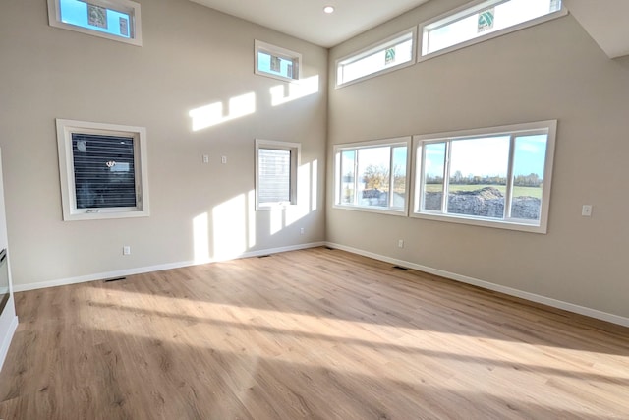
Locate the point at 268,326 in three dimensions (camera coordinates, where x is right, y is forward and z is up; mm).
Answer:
(-460, 3021, -1167)

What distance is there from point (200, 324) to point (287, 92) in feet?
14.8

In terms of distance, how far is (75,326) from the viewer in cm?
294

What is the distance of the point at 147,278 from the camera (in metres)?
4.35

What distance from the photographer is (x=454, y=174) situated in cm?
452

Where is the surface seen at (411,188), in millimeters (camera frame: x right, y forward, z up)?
(1611, 4996, 360)

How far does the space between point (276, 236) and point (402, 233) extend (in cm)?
244

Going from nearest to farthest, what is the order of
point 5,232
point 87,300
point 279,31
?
point 5,232
point 87,300
point 279,31

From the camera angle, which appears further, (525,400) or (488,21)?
(488,21)

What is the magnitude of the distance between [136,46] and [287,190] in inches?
133

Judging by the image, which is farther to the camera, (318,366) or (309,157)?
(309,157)

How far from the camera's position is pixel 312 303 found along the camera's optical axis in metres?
3.60

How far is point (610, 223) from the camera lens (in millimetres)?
3145

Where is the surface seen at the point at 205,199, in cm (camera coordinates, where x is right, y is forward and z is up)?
(-184, 509, 18)

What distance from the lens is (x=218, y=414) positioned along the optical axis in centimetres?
187

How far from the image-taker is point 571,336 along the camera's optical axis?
2867mm

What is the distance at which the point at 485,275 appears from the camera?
4156 mm

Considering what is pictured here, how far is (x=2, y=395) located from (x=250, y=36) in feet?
18.0

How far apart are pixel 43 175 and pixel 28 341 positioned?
220 centimetres

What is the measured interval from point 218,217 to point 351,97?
11.3ft

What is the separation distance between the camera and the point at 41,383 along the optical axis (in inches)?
83.5

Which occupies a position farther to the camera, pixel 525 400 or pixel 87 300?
pixel 87 300

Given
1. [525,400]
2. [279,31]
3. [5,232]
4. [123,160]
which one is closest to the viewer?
[525,400]
